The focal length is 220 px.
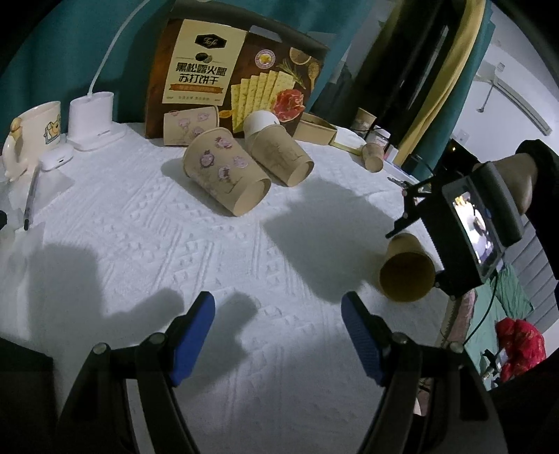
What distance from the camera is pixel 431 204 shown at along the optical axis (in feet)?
0.44

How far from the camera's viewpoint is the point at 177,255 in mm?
169

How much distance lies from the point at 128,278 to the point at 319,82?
2.020 ft

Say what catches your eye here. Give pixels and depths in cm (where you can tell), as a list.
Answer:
- cracker box (237,74): 28.3 cm
- mug (39,120)
- small carton (314,126): 48.9 cm
- pen (29,198)

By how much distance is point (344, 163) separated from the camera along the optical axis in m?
0.51

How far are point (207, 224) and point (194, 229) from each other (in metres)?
0.02

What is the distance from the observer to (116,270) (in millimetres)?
136

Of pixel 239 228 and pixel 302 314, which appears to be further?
pixel 239 228

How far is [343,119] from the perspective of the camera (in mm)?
1160

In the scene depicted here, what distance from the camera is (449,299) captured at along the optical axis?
27.9 cm

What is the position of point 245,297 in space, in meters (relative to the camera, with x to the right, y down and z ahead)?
(-0.025, 0.048, 0.168)

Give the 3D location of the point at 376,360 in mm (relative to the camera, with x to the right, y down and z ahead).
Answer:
(38, 46, 65)

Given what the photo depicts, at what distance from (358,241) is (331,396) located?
0.21 metres

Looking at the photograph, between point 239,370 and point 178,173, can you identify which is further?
point 178,173

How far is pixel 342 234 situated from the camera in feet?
0.92

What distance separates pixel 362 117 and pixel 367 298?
666 millimetres

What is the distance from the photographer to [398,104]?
0.92 metres

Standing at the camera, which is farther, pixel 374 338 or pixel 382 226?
pixel 382 226
